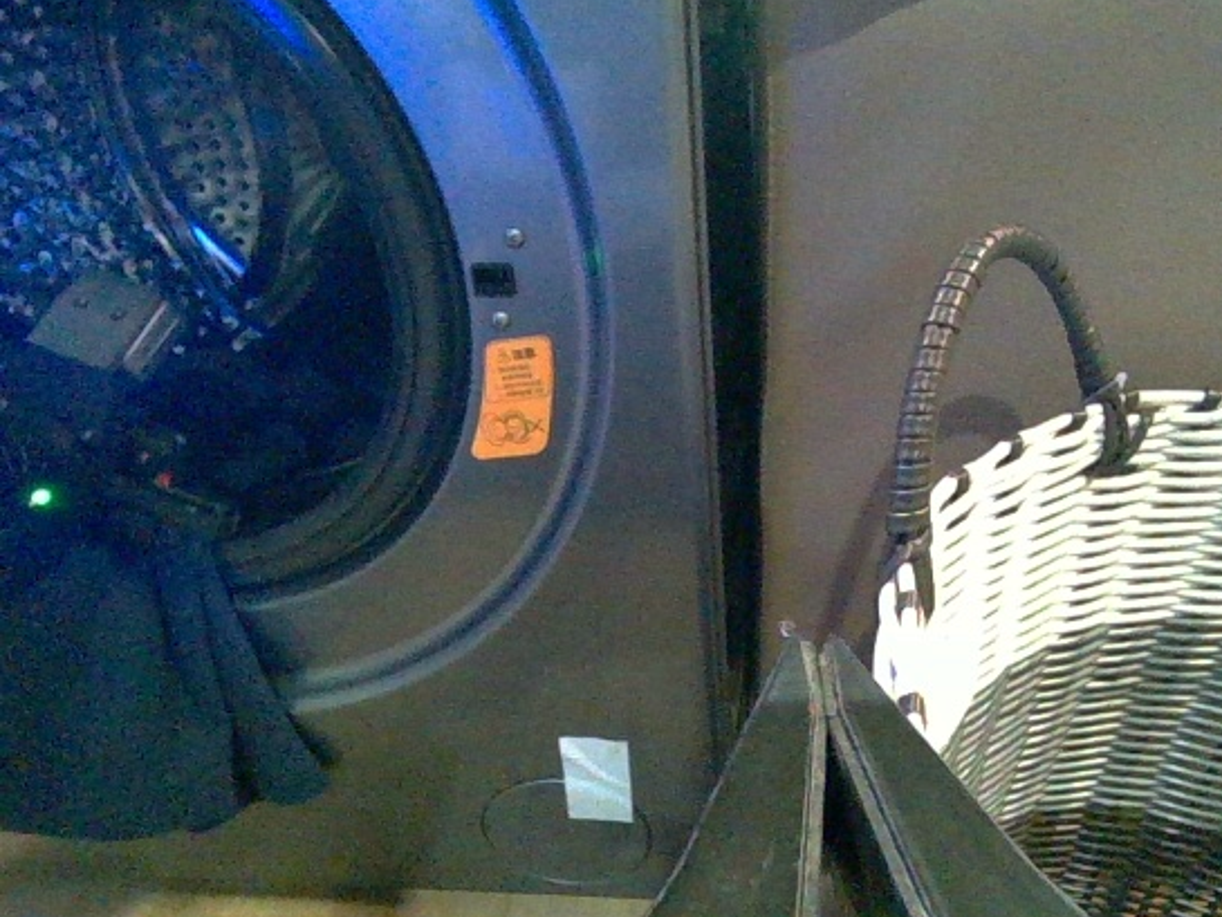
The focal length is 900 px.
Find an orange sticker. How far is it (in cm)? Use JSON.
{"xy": [516, 415], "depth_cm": 42.0}
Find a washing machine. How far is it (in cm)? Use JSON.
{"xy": [391, 144], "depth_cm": 36.1}
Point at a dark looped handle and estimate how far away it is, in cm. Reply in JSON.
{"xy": [909, 514], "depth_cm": 26.2}
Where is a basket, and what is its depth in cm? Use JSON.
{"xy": [1158, 617], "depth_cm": 43.3}
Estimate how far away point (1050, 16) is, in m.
0.336
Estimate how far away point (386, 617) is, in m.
0.500
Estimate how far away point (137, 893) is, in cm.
66.6
